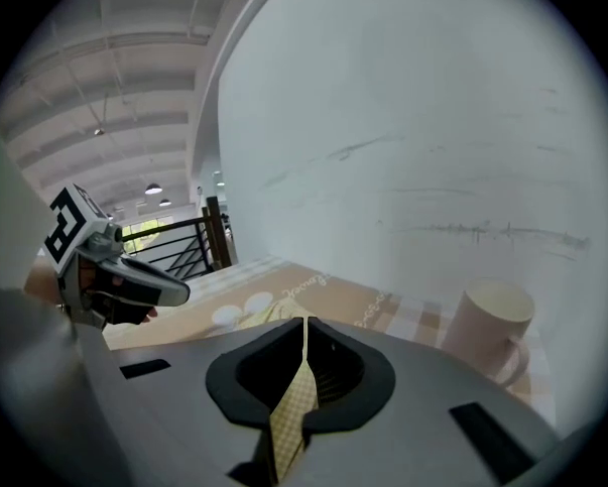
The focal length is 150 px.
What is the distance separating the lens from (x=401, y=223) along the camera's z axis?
0.757 feet

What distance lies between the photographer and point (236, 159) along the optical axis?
27.97 inches

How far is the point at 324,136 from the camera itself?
0.298 metres

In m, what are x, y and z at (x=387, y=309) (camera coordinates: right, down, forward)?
(0.143, 0.112, 0.230)

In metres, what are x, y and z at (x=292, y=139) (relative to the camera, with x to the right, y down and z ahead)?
(-0.031, -0.286, 0.371)

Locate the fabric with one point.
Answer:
(305, 336)

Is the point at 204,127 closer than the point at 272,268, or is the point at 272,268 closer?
the point at 272,268

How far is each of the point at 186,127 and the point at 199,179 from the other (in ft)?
5.056

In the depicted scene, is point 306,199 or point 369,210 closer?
point 369,210

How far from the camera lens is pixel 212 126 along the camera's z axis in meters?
1.513

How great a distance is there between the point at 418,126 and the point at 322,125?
0.674ft

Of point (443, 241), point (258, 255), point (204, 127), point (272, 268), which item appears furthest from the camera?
point (204, 127)

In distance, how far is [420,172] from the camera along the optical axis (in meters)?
0.186

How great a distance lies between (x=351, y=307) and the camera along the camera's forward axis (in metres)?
0.257

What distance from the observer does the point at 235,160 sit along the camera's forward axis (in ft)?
2.384

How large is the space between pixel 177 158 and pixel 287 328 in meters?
6.841

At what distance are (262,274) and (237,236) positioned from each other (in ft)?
2.096

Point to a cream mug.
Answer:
(489, 326)

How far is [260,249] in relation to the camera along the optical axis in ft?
2.345
